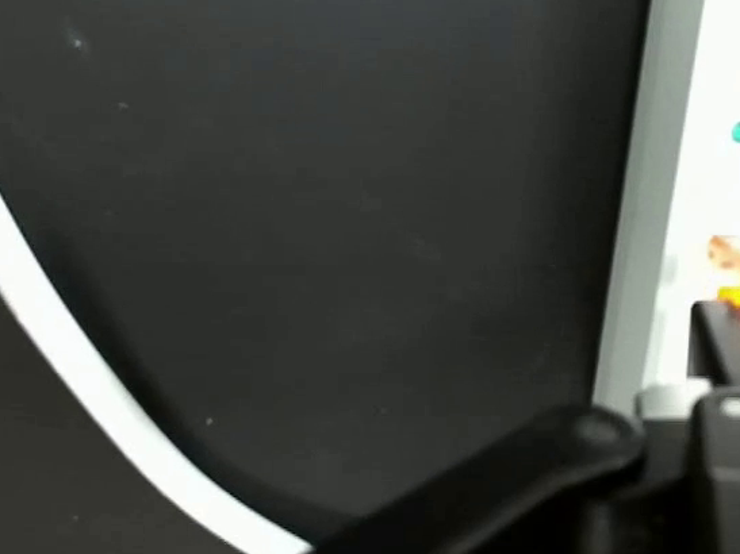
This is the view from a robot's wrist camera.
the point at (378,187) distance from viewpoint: 22 centimetres.
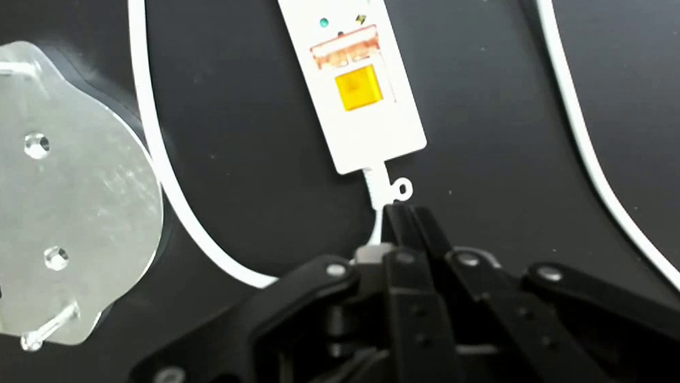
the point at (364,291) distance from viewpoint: 12 centimetres.
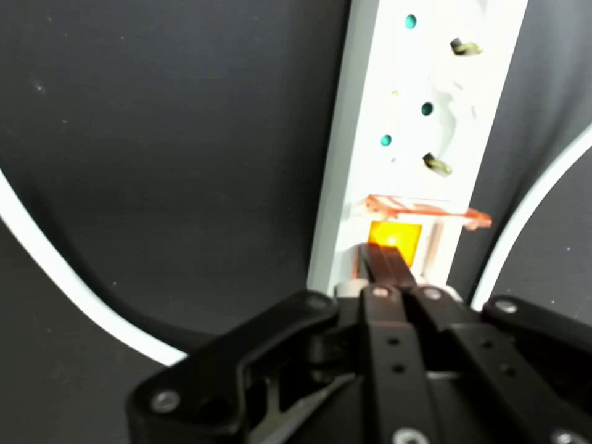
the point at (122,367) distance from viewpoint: 22 centimetres.
